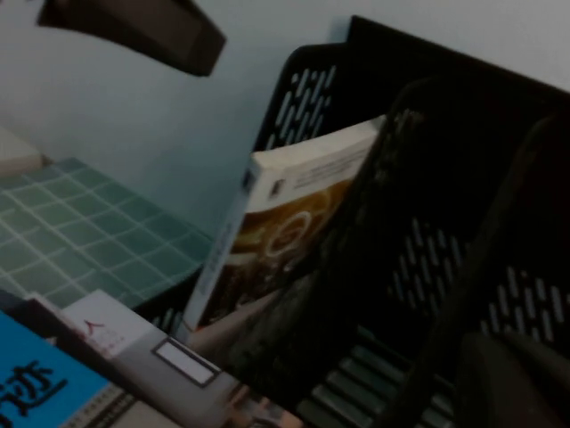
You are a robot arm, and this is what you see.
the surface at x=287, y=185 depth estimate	30.5 centimetres
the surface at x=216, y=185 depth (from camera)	63.9 centimetres
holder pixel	x=427, y=178
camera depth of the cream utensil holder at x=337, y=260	not in frame
